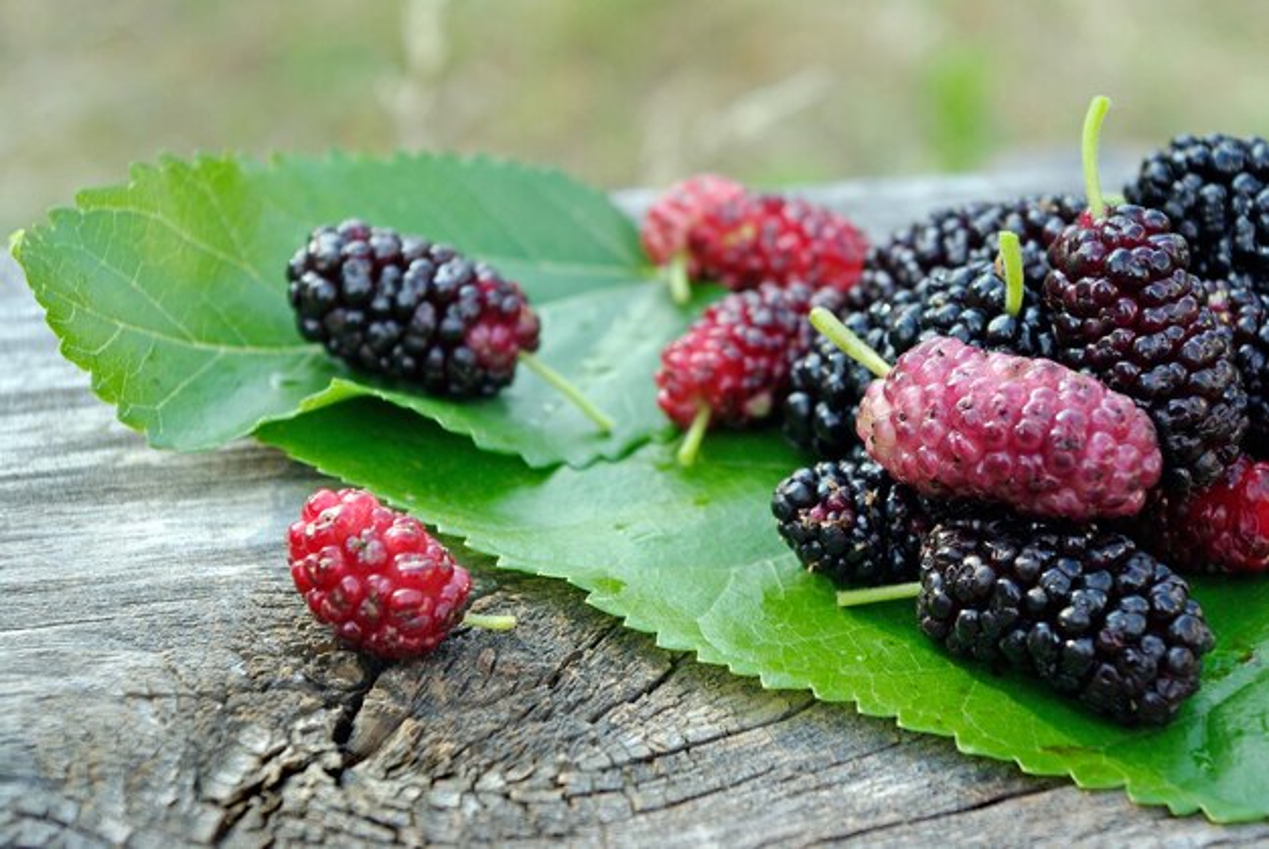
Input: To grasp the black mulberry at (1065, 612), what opening width is needed? Tell me briefly.
Output: roughly 0.013 meters
Input: How wide does the single red berry on wood at (376, 574) measure? Tell me briefly.
Output: 0.012 meters or so.
Input: How long is the black mulberry at (1065, 612) in reality? Tell me briefly.
Output: Looks like 0.024 meters.
